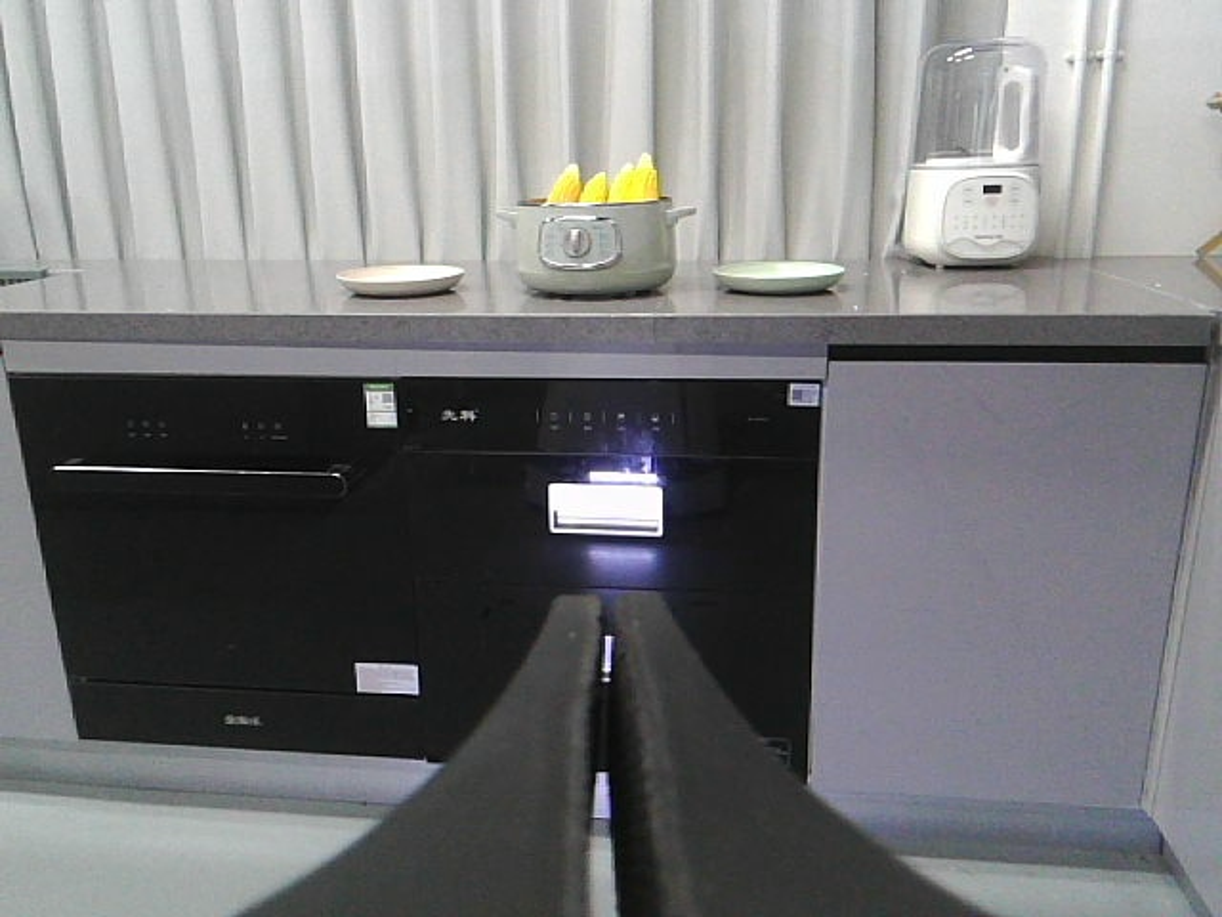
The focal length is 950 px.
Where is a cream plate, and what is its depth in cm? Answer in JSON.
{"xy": [398, 279], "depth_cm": 152.8}
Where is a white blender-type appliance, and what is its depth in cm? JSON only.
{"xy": [969, 165], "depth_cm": 153.5}
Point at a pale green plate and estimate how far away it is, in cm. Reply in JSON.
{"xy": [779, 279], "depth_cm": 142.0}
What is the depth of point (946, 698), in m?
1.329
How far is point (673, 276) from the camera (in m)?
1.566
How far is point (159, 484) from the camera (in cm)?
139.5
